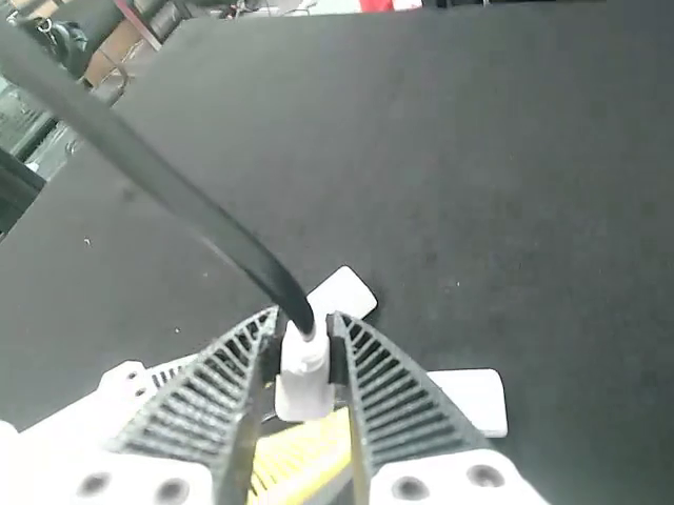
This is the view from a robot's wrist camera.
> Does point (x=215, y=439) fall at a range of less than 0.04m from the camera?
no
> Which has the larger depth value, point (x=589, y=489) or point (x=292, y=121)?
point (x=292, y=121)
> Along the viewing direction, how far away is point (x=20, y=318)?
0.459m
